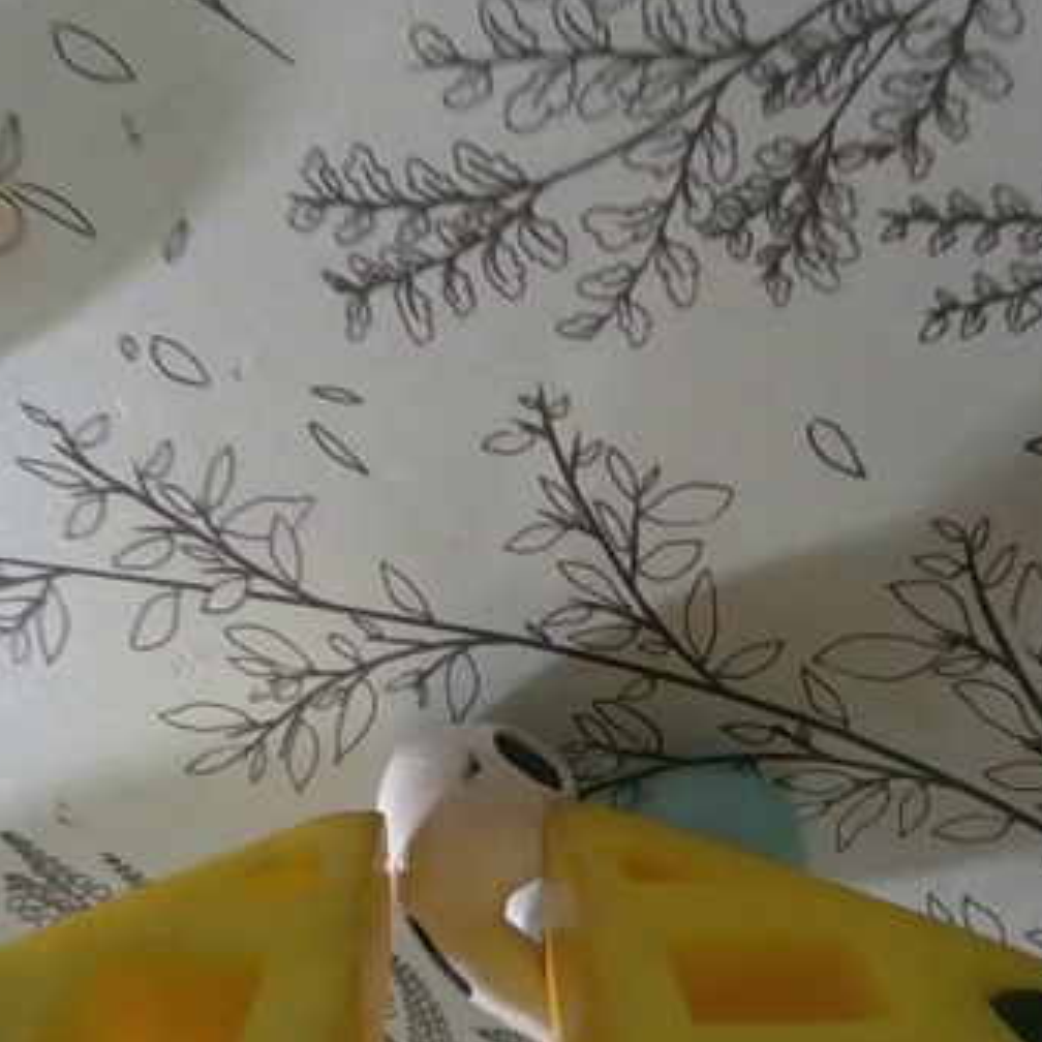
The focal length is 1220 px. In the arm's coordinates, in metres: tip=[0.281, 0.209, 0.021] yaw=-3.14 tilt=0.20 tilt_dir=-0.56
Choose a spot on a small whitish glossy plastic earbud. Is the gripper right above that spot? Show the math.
Small whitish glossy plastic earbud: at (463, 879)
Spot straight below the gripper: (467, 866)
Offset right in the image ≈ 0.000 m
Offset up in the image ≈ 0.001 m
Image right, in the arm's axes = (cos(yaw), sin(yaw)) = (cos(-3.14), sin(-3.14)) = (-1.000, -0.002)
Image up, in the arm's axes = (-sin(yaw), cos(yaw)) = (0.002, -1.000)
Move = offset right × image right + offset up × image up = 0.000 × (-1.000, -0.002) + 0.001 × (0.002, -1.000) = (0.000, -0.001) m
Goal = tip + move = (0.281, 0.209) + (0.000, -0.001) = (0.281, 0.208) m
Distance to move = √(0.000² + (-0.001)²) = 0.001 m
Lined up (within 0.02 m)? 0.001 < 0.02, so yes
